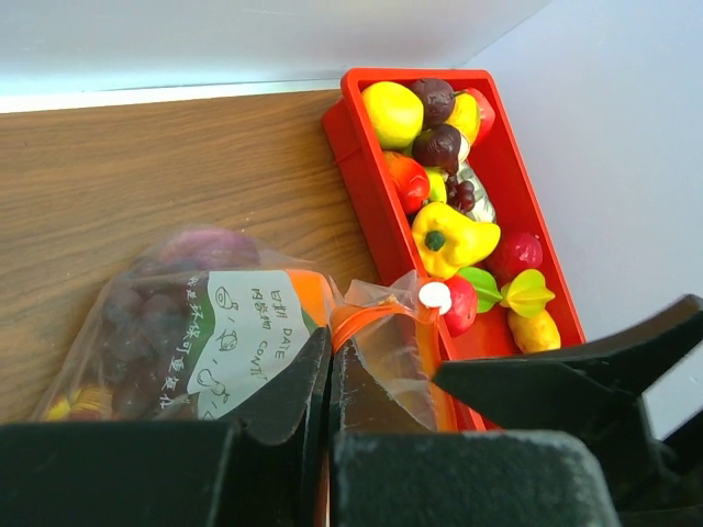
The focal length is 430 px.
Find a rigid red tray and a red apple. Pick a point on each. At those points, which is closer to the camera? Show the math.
Rigid red tray: pixel (494, 158), depth ≈ 62.1 cm
Red apple: pixel (459, 317), depth ≈ 45.8 cm
Depths: 45.8 < 62.1
Closer: red apple
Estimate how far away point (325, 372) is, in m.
0.103
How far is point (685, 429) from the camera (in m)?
0.171
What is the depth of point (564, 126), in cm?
63.4
